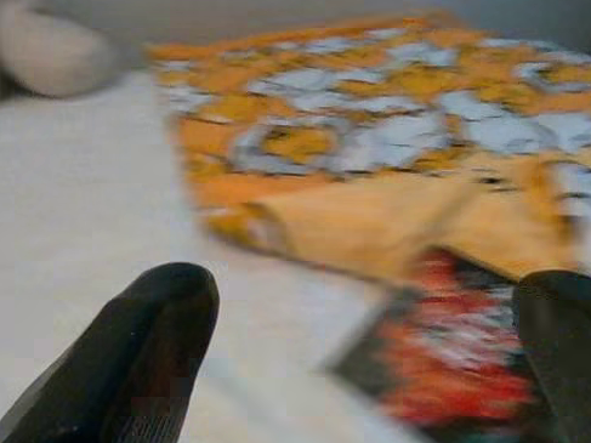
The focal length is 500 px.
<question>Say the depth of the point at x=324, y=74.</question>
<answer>90.9 centimeters.</answer>
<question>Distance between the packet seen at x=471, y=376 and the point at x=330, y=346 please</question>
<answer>10.1 centimeters.</answer>
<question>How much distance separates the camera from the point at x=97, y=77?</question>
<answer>98.1 centimeters.</answer>
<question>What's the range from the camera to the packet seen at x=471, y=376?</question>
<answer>30.0 centimeters.</answer>
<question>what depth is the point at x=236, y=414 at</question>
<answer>31.6 centimeters.</answer>
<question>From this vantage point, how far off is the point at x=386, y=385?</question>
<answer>31.1 centimeters.</answer>
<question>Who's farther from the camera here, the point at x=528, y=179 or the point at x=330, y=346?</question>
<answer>The point at x=528, y=179.</answer>
